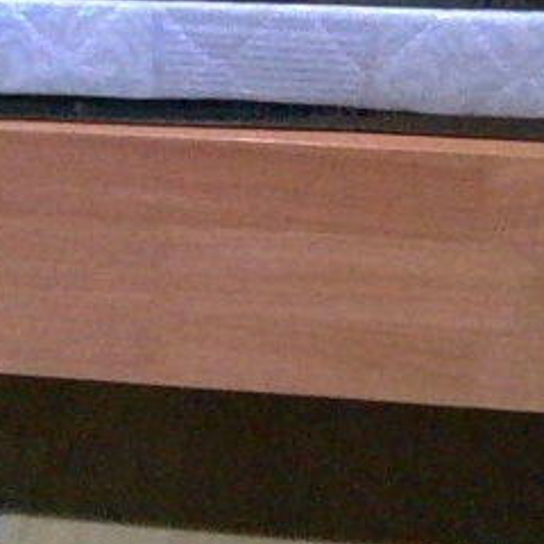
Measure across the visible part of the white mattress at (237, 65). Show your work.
Actual size ≈ 4.5 cm
Opposite edges: (236, 99), (240, 6)
Apparent size = sqrt((240 - 236)^2 + (99 - 6)^2) = 93 px
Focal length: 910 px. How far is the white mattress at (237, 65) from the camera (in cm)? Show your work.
Distance from the camera = focal length * actual size / apparent size = 910 * 4.5 / 93 = 44.0 cm
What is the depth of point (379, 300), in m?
0.469
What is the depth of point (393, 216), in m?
0.445
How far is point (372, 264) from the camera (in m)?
0.459
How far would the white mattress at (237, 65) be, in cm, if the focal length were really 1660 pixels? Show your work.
Distance from the camera = focal length * actual size / apparent size = 1660 * 4.5 / 93 = 80.3 cm
